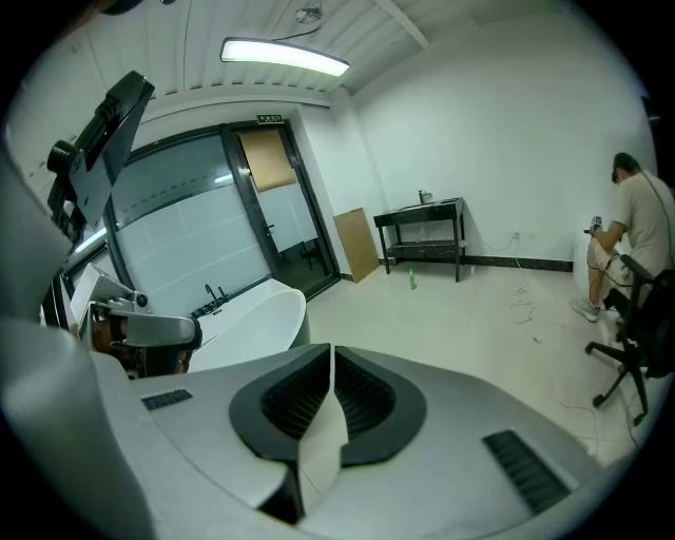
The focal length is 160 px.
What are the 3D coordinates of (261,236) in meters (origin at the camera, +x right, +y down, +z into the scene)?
(-0.885, -0.388, 1.771)

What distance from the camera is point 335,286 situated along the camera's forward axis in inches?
94.33

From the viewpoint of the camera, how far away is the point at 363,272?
2347 millimetres

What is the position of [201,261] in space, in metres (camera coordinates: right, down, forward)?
(-1.439, -0.089, 1.419)

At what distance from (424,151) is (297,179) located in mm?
1654

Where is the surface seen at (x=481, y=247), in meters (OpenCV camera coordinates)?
(1.734, -0.262, 1.489)

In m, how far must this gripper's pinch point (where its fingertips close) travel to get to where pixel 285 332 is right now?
0.97

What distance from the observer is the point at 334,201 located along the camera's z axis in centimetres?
201.2

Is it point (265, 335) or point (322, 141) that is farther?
point (322, 141)

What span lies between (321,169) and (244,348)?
206.4cm

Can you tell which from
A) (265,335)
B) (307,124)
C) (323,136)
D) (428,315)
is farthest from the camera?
(323,136)

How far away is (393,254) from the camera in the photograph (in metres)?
1.98

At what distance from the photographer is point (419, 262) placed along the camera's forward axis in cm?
223.6

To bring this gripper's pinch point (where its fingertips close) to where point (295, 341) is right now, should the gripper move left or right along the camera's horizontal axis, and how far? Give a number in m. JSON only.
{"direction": "left", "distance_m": 0.155}

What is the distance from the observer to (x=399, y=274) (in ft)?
6.86

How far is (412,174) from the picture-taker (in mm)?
1726

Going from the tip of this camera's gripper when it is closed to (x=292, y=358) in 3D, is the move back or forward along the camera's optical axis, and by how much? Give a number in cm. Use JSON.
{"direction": "back", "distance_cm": 2.0}

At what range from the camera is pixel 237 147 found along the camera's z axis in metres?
1.45

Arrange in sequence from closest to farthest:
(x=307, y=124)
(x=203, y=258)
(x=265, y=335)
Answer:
(x=265, y=335)
(x=203, y=258)
(x=307, y=124)

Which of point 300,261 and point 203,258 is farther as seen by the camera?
point 300,261

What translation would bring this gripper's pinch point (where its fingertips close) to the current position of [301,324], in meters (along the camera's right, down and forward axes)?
(-0.142, 0.185, 0.552)

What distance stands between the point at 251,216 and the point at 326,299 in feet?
4.61

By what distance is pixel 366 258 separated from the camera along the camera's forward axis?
7.800 feet

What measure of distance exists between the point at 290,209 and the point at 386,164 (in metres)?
1.45

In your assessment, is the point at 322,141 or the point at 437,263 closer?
the point at 322,141

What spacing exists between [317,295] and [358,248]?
2.969 ft

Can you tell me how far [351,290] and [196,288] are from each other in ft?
6.15
